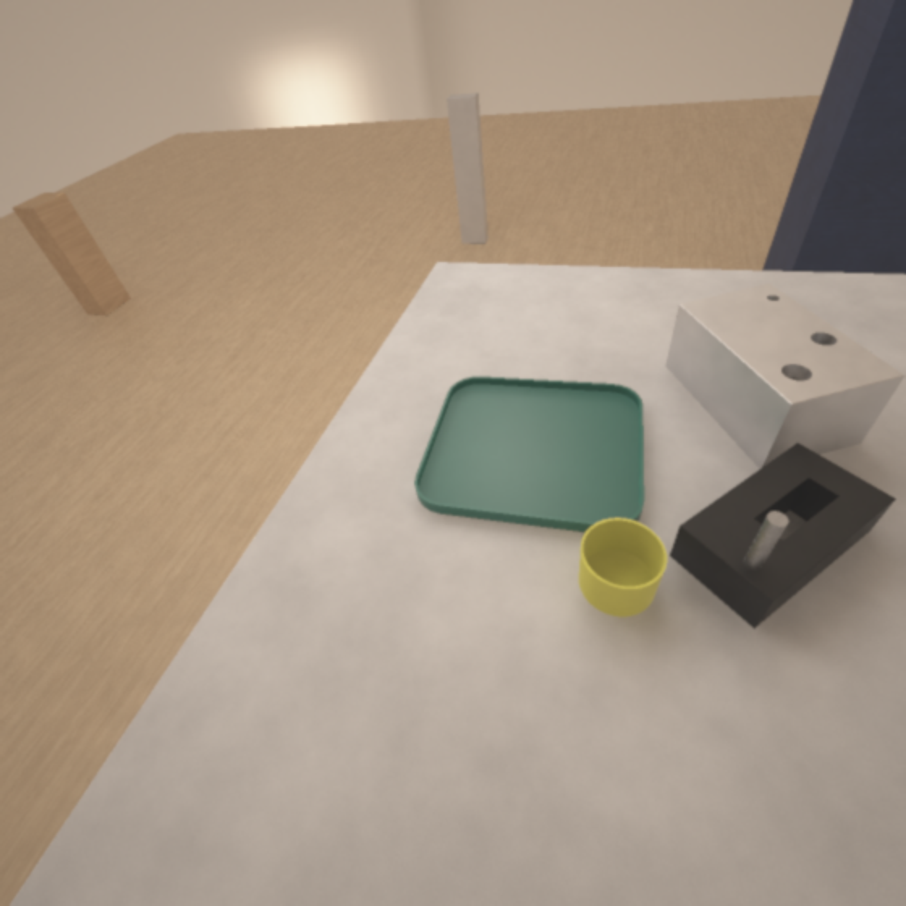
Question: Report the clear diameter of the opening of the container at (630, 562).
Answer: 1.8 in

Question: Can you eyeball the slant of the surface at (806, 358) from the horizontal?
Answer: 2°

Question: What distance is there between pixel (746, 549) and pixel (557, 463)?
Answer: 5.5 in

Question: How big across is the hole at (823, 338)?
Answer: 0.6 in

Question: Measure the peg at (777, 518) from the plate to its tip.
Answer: 1.6 in

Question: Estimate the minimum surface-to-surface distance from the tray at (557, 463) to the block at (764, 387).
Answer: 1.8 in

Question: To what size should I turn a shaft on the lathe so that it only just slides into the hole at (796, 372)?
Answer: 0.7 in

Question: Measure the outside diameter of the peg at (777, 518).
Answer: 0.4 in

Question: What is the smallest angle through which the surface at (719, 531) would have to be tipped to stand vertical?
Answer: 90°

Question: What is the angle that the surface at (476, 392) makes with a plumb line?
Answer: 88°

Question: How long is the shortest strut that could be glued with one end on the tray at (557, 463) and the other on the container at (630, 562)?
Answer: 0.5 in

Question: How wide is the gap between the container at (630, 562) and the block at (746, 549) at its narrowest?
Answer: 0.7 in

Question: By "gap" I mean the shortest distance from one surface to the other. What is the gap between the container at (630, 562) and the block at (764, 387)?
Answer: 4.8 in

